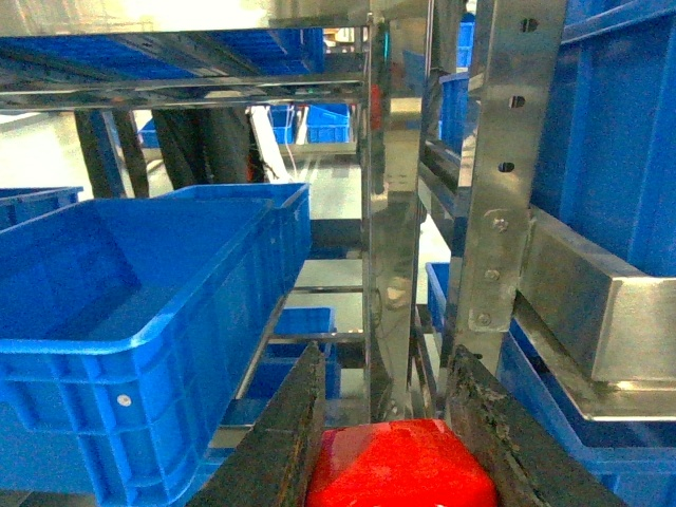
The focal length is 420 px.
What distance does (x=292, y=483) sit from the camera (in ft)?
0.21

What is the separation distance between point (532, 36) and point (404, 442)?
310 millimetres

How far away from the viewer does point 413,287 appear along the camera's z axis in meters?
0.37

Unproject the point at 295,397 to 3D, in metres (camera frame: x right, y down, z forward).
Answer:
(-0.009, 0.024, 0.076)

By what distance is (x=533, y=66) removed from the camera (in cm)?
30.3

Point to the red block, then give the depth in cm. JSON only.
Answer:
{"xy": [401, 465], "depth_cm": 7.5}

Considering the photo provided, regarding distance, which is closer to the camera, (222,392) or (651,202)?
(651,202)

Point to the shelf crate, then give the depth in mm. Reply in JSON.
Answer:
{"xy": [128, 306], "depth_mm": 707}

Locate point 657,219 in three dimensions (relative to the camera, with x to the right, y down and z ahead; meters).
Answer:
(0.196, -0.029, 0.264)

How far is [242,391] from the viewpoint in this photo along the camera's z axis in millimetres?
529

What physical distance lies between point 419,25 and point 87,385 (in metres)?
0.34

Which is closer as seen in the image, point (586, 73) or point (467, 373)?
point (467, 373)

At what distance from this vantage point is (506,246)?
1.239ft

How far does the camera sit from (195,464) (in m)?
0.39

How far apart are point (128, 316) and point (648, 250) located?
687 mm

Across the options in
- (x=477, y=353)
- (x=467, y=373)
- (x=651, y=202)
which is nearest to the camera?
(x=467, y=373)

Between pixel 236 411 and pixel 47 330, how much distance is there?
1.187 feet

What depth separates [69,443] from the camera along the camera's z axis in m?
0.33

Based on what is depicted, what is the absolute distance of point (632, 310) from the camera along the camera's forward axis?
0.26 meters
